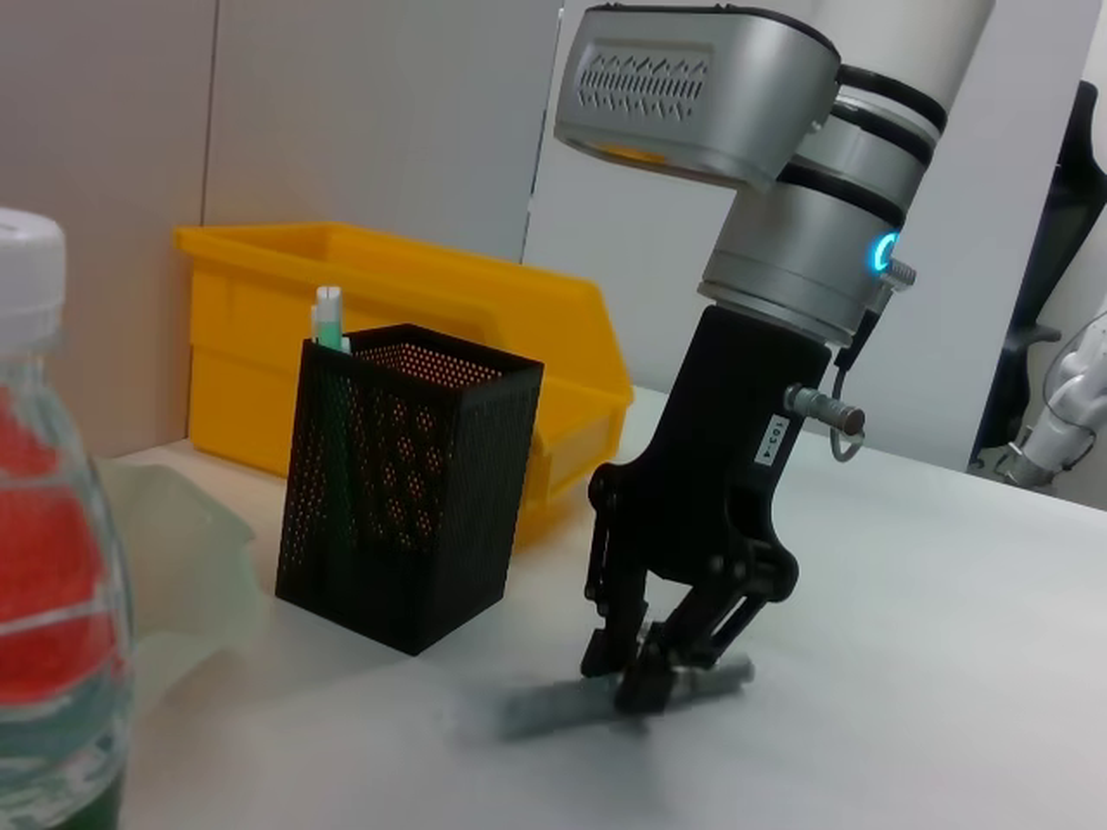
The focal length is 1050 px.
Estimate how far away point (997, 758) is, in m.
0.409
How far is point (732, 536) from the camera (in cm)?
34.6
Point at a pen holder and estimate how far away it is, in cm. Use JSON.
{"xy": [412, 422], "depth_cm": 38.8}
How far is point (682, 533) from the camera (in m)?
0.355
